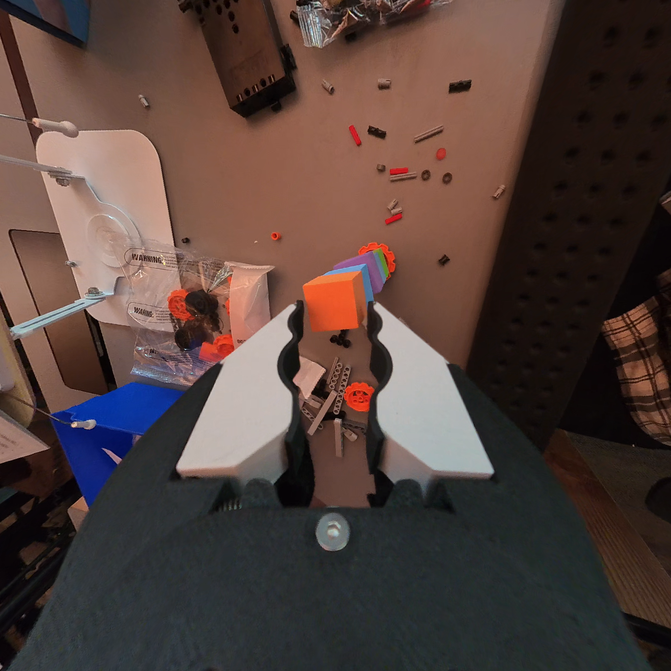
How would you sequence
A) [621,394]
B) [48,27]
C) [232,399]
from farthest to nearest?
[621,394] → [48,27] → [232,399]

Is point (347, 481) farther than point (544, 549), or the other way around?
point (347, 481)

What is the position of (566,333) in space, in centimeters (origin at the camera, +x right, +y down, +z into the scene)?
(20.6, -0.1, 25.2)

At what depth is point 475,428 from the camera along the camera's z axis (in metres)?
0.072

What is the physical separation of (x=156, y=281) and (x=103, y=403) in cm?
18.9

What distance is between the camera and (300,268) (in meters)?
0.309

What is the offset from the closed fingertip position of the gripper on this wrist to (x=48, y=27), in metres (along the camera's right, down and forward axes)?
(-0.251, -0.254, 0.094)

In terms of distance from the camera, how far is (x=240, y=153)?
0.920ft

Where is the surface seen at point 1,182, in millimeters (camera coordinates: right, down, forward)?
(-426, -195, 359)

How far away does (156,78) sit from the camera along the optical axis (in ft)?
0.895

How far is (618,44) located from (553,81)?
1.37 inches

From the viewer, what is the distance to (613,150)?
201 millimetres

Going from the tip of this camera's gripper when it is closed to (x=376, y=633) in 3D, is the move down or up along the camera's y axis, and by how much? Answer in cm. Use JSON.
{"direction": "down", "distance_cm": 5.6}

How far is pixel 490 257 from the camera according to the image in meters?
0.262

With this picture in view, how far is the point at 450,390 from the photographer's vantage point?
0.083 meters

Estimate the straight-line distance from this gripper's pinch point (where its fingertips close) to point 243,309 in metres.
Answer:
0.177

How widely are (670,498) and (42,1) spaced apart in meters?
0.898

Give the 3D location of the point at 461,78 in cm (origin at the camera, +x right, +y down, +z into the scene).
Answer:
(9.9, -20.2, 22.1)

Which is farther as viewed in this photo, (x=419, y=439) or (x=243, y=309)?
(x=243, y=309)

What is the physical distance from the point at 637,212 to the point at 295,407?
29.4cm

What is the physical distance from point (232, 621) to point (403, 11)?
33.4 cm

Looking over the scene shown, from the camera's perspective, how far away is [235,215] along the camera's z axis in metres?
0.304

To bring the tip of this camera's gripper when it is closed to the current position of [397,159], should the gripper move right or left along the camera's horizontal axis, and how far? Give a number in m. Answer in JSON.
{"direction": "right", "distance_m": 0.055}

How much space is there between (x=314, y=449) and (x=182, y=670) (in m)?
0.382

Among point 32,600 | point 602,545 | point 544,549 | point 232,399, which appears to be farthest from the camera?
point 32,600

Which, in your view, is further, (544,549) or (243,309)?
(243,309)

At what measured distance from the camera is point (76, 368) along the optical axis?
1.504 feet
